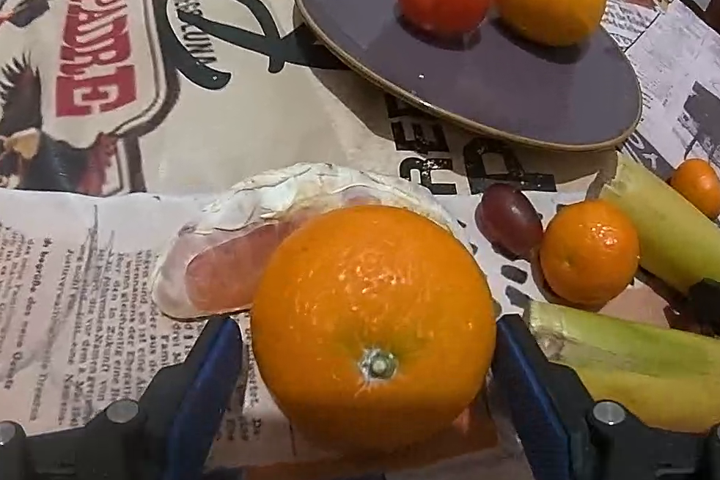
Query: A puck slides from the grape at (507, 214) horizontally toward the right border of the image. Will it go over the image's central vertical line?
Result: No
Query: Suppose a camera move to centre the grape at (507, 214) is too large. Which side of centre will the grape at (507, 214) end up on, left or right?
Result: Left
